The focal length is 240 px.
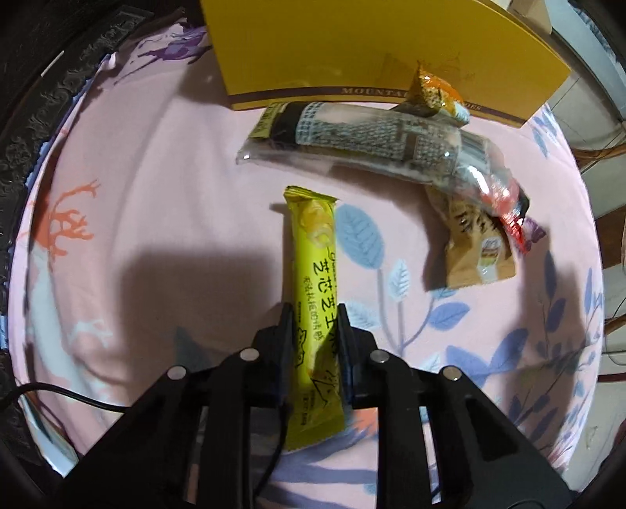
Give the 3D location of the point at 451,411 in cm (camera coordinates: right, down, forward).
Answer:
(4.1, 4.7, 5.0)

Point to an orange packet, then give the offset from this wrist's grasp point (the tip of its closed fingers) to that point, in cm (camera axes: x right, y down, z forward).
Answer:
(434, 91), offset (6.9, -12.3, -2.9)

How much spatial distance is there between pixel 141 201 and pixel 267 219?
10.1cm

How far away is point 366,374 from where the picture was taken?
7.3 centimetres

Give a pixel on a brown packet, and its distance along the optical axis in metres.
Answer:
(475, 250), 0.113 metres

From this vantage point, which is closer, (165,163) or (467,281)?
(467,281)

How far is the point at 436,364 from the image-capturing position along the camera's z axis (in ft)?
0.39

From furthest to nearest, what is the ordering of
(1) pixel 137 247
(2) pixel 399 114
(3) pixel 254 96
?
(3) pixel 254 96 → (1) pixel 137 247 → (2) pixel 399 114

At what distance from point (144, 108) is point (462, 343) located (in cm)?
34.1

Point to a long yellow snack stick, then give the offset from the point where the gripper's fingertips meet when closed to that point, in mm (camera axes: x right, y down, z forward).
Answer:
(315, 274), offset (1, -23, -21)

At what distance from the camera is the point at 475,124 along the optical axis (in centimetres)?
17.3

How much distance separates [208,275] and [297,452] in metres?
0.12

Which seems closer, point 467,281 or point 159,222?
point 467,281

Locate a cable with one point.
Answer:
[78,399]

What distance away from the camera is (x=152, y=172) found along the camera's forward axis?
149mm

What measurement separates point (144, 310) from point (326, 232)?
0.12 m

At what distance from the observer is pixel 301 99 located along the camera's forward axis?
163 mm

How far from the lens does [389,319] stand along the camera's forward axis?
5.03 inches

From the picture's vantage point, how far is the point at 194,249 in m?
0.14

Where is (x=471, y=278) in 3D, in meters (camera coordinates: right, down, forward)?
(0.092, 0.017, 0.116)

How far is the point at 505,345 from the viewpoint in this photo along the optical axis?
0.399 ft

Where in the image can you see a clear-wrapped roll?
[372,144]
